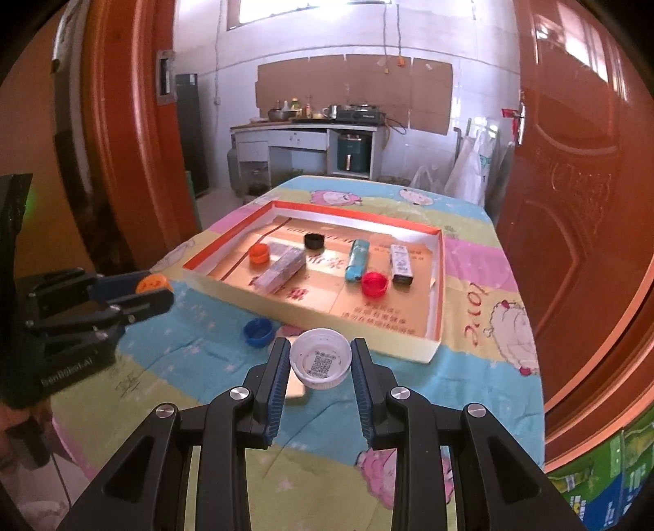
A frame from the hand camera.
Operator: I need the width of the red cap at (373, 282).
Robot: About 3.2 cm
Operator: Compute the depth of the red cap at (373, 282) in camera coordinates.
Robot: About 28.8 cm
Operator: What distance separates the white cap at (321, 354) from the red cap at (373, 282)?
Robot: About 18.2 cm
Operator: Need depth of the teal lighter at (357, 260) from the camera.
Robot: About 31.2 cm
